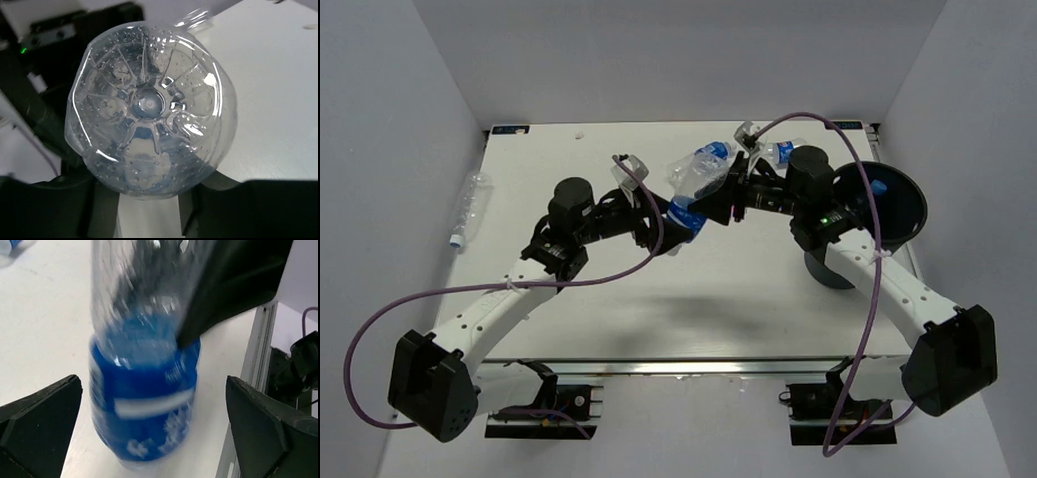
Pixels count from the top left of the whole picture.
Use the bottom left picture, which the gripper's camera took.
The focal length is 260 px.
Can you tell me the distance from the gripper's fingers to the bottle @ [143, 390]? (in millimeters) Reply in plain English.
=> The straight-line distance between the gripper tips and the bottle @ [143, 390] is 27 mm.
